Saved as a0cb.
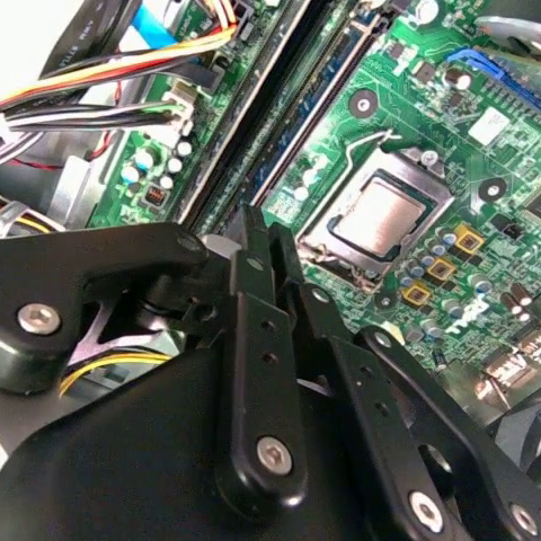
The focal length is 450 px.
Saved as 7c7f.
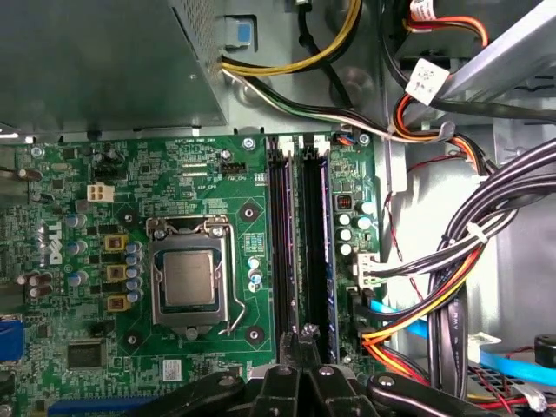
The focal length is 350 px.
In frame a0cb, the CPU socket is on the right.
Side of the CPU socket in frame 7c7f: left.
